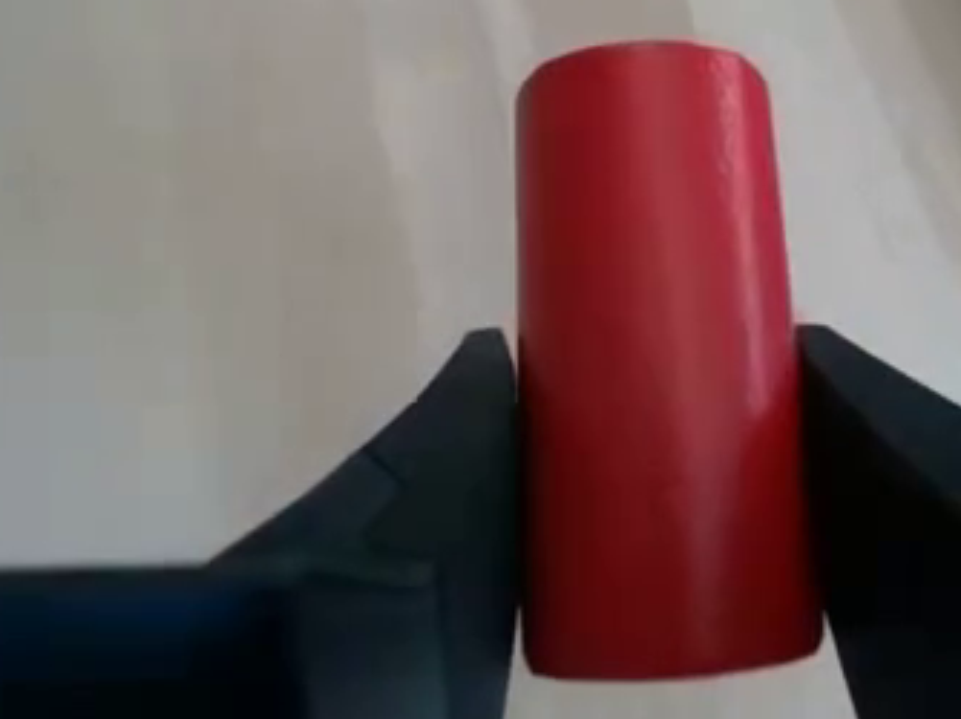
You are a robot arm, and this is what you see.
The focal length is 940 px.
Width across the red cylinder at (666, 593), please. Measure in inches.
1.1 in.
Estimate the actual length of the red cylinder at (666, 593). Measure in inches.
2.4 in.
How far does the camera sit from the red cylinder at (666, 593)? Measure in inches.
3.2 in.
